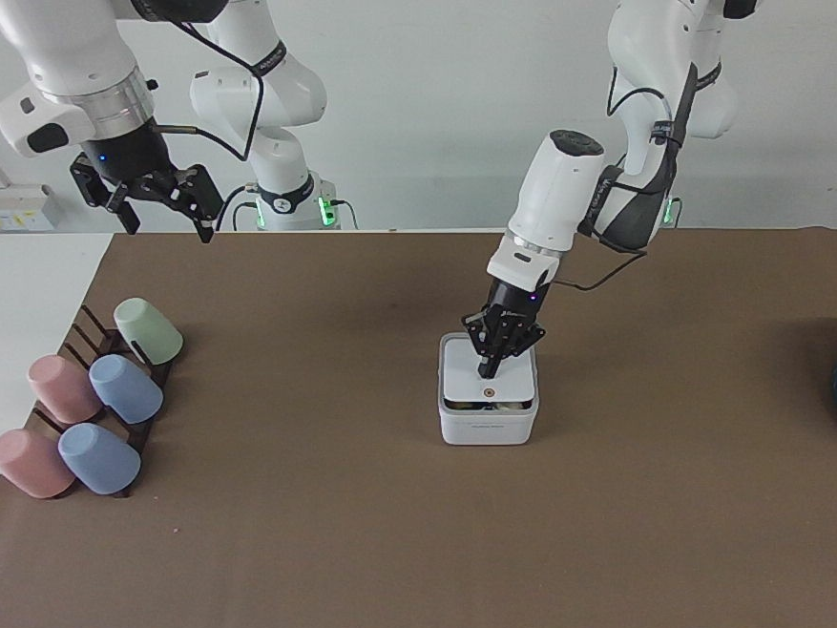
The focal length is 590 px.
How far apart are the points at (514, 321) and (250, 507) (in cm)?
48.9
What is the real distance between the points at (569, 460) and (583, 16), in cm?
117.6
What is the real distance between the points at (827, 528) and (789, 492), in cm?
6.9
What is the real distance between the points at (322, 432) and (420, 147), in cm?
114.4
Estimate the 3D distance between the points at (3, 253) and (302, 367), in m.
0.695
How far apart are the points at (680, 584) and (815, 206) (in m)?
1.764
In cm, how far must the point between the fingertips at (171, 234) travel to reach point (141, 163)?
13.7
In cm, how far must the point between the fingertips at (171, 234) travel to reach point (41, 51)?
25.9
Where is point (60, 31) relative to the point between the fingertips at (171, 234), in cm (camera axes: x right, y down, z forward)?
3.7, -11.7, -24.5
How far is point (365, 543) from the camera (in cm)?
85.9
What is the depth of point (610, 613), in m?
0.809
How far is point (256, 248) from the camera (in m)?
1.206
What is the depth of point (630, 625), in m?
0.802
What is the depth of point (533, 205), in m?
0.720
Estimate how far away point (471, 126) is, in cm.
176.3
